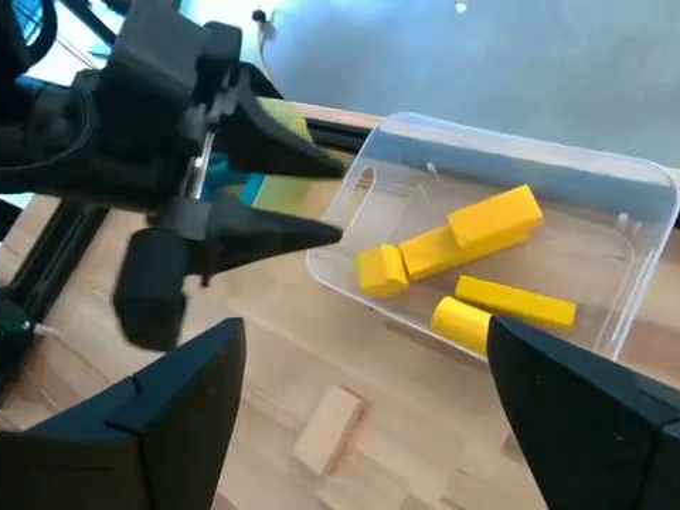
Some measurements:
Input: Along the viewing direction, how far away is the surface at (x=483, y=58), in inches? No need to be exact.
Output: I'd say 58 in.
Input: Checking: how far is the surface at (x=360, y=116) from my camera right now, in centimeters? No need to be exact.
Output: Maybe 46 cm.
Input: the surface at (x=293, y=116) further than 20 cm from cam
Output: Yes.
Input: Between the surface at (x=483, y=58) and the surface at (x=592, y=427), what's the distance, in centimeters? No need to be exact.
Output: 161 cm or so.
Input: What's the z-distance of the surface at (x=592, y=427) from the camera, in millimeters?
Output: It's roughly 71 mm from the lens.
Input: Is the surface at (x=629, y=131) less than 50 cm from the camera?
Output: No.
